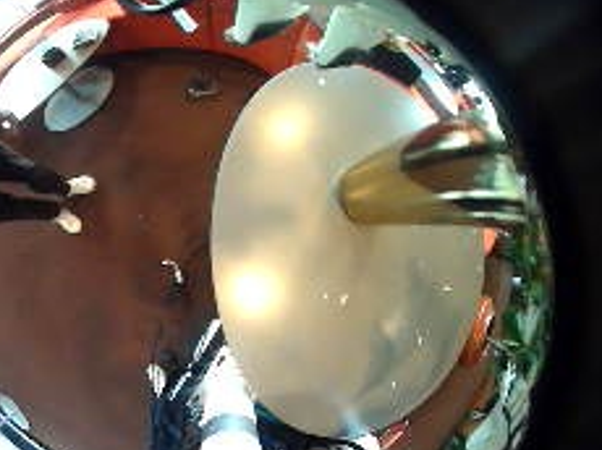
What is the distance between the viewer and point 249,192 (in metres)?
0.280

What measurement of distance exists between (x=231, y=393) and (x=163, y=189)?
1.050 metres

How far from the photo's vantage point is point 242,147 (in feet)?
0.932

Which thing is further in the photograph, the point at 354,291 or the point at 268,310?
the point at 354,291

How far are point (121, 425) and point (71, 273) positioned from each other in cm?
123.3

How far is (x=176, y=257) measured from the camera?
88.4 cm

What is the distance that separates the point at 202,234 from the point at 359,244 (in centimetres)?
86.2

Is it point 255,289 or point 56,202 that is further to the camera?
point 56,202

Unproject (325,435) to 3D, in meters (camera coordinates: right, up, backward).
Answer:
(0.121, -0.448, -0.307)

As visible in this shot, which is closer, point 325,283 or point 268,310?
point 268,310

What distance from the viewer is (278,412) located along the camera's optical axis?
0.875ft

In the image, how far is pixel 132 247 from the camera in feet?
2.578

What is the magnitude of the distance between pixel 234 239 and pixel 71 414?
79.75 inches

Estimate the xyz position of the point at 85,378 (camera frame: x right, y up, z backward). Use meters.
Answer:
(-1.318, -0.942, -0.443)

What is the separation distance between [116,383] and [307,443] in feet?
4.104

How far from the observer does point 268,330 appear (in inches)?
10.65

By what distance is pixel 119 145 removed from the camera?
2.783 ft

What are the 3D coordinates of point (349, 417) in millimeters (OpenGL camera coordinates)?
(164, -398, -331)

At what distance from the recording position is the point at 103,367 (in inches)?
21.27

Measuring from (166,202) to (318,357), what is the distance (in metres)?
1.025

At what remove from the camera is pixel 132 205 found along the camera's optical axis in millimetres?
827
